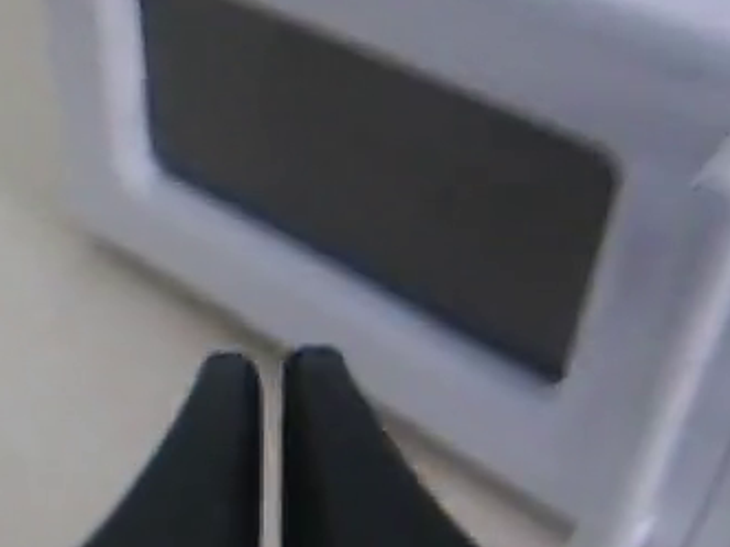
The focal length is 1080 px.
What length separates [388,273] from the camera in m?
0.49

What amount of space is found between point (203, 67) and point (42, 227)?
20.4 cm

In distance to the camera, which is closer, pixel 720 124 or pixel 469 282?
pixel 720 124

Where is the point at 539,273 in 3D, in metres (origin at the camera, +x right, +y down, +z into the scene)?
(0.067, -0.001, 0.428)

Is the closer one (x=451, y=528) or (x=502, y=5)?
(x=451, y=528)

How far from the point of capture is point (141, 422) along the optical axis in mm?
536

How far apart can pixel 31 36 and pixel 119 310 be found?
267mm

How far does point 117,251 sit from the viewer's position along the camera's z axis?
1.998 feet

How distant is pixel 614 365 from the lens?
0.39 metres

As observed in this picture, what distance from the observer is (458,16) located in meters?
0.36

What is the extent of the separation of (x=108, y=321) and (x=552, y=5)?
1.070 ft

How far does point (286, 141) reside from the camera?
1.506 feet

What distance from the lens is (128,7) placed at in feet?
1.49

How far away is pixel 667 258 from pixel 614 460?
0.311 ft

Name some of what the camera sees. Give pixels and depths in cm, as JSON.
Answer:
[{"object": "door", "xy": [366, 165], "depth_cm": 44.2}]

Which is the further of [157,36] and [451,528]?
[157,36]

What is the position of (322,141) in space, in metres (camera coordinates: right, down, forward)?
(-0.018, -0.054, 0.447)

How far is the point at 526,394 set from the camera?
46.8 cm
